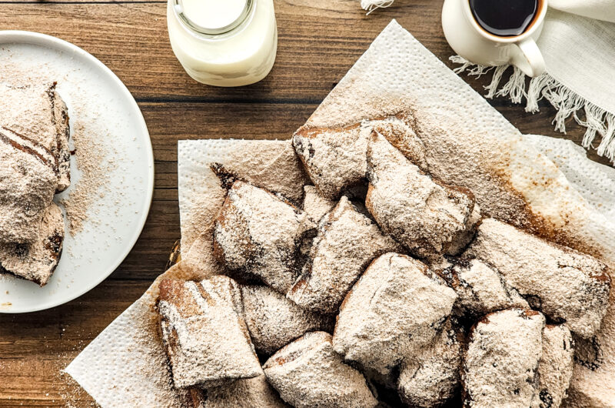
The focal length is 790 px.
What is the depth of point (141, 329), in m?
0.540
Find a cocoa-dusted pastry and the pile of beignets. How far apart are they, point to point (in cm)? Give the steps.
Cocoa-dusted pastry: at (546, 274), depth ≈ 50.1 cm
Pile of beignets: at (376, 292), depth ≈ 48.6 cm
Difference across the image ≈ 11.0 cm
Depth difference = 50.1 - 48.6 = 1.5 cm
Total distance = sqrt(difference across the image^2 + depth difference^2) = sqrt(11.0^2 + 1.5^2) = 11.1 cm
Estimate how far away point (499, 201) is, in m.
0.541
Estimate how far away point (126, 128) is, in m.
0.563
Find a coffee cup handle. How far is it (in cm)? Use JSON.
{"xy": [528, 58], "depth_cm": 51.2}
